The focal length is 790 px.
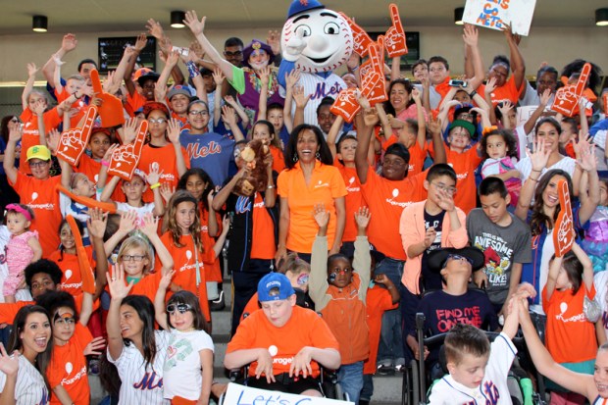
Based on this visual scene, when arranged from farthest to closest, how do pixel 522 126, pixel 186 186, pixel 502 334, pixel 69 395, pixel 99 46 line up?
pixel 99 46, pixel 522 126, pixel 186 186, pixel 69 395, pixel 502 334

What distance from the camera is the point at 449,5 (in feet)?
39.9

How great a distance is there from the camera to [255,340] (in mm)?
5020

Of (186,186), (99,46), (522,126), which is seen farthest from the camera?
(99,46)

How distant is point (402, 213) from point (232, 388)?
8.09ft

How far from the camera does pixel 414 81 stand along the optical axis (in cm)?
1348

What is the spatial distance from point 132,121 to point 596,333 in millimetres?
4533

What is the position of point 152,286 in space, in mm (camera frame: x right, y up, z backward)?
(-1155, -643, -6027)

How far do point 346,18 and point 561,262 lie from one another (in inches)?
165

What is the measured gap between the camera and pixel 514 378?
15.2ft

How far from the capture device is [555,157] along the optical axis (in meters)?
7.15

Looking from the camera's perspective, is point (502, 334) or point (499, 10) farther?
point (499, 10)

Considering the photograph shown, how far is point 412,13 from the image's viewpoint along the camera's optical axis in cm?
1266

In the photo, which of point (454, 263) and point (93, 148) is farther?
point (93, 148)

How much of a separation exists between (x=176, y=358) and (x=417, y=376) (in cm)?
161

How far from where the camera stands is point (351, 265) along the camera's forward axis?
621cm

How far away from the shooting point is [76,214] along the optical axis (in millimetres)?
7164

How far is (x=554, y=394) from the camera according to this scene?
5.50 meters

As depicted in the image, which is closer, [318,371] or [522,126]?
[318,371]

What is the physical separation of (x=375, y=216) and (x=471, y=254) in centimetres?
133

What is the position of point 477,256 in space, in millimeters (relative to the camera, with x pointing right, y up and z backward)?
(1219, -380, -5570)

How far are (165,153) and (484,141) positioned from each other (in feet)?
9.90

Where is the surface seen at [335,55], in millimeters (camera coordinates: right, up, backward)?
(332, 1532, -8234)
